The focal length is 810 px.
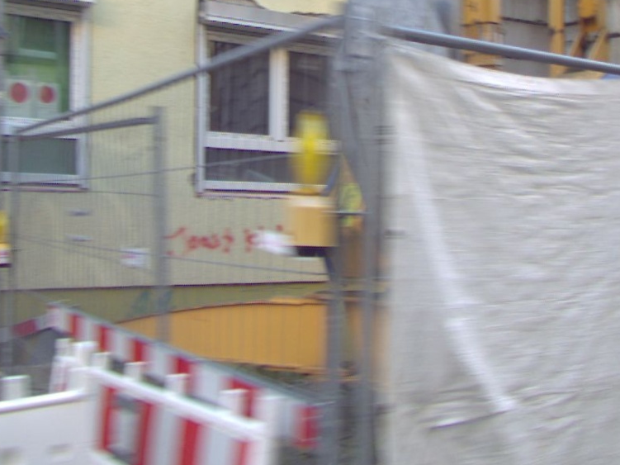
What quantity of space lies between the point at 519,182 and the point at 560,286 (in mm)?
330

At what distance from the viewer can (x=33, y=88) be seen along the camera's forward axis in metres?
6.43

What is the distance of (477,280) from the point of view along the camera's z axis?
7.32ft

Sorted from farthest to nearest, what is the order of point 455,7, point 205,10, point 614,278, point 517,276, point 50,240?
point 205,10, point 50,240, point 455,7, point 614,278, point 517,276

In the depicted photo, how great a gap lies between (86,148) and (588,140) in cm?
490

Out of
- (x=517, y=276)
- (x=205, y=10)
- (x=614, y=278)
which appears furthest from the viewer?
(x=205, y=10)

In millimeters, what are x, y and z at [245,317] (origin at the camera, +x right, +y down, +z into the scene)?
(-445, 549, 5484)

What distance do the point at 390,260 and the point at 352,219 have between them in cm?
16

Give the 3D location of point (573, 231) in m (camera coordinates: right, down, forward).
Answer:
(0.76, 0.00, 2.45)

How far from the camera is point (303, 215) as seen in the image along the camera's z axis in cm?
193

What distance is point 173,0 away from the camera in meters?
6.98

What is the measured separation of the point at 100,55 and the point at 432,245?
506cm

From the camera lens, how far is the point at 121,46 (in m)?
6.66

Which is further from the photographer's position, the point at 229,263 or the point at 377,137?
the point at 229,263

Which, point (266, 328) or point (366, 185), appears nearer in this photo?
point (366, 185)

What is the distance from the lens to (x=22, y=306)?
6.16m

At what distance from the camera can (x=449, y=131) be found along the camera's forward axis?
216 centimetres

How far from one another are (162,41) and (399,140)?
5.27m

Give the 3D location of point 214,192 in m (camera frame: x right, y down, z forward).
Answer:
(-0.87, -0.35, 7.26)

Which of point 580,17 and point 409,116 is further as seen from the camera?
point 580,17

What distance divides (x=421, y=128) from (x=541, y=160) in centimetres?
44

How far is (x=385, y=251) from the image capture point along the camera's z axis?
202 cm

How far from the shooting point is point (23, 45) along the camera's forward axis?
6.52m
